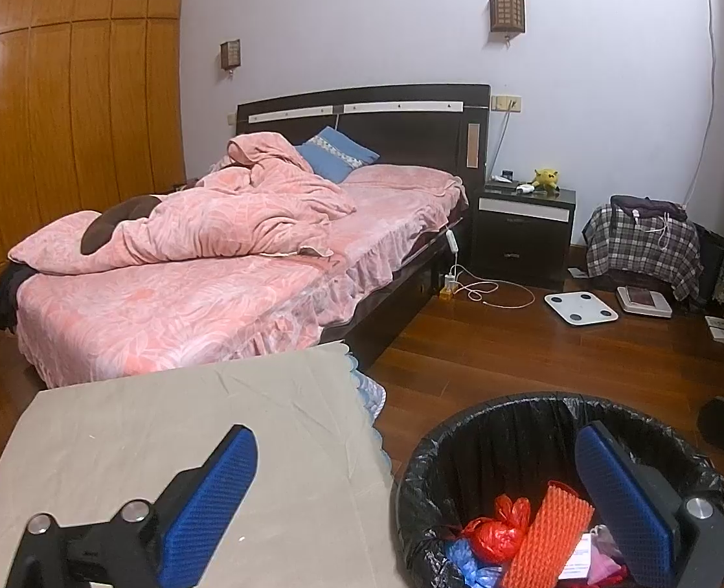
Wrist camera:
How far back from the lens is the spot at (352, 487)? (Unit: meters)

0.371 m.

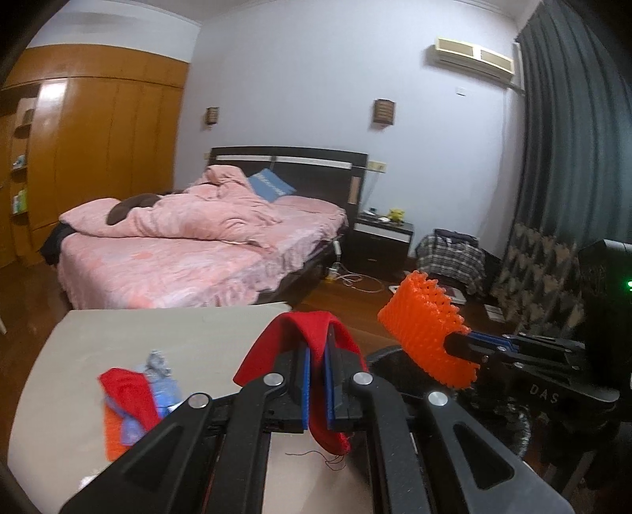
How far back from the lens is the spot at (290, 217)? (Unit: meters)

1.696 m.

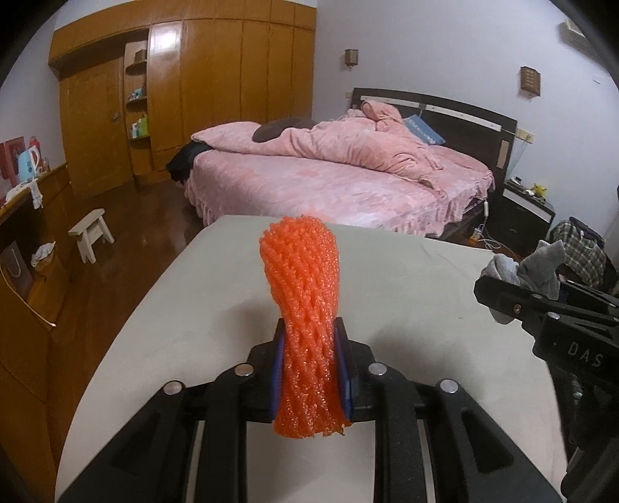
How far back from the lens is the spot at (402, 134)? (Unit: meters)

1.166 m.

